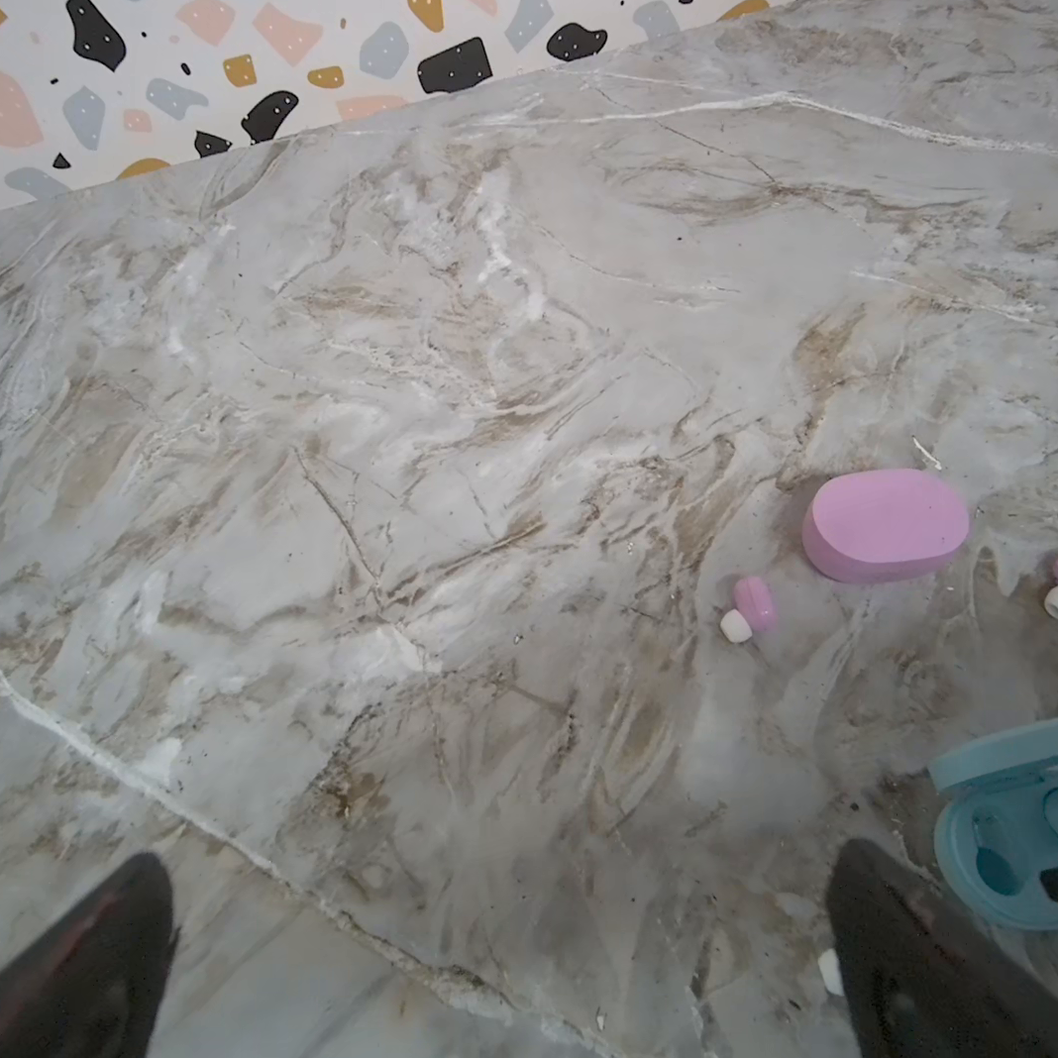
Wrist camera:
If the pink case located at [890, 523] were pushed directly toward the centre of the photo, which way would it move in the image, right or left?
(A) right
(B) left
B
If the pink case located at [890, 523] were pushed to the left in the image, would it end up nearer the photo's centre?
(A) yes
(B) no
A
